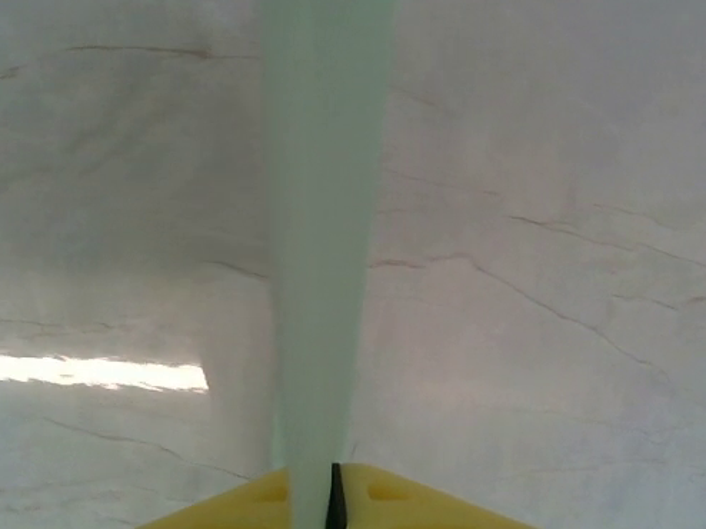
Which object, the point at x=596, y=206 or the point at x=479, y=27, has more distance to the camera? The point at x=596, y=206.
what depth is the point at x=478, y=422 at 0.176 m.
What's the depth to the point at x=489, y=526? 0.067 m.
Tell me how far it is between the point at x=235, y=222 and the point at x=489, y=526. 0.085 m.
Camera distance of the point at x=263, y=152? 0.125 m.
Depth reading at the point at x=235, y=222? 0.127 m.
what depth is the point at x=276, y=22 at 0.118 m.
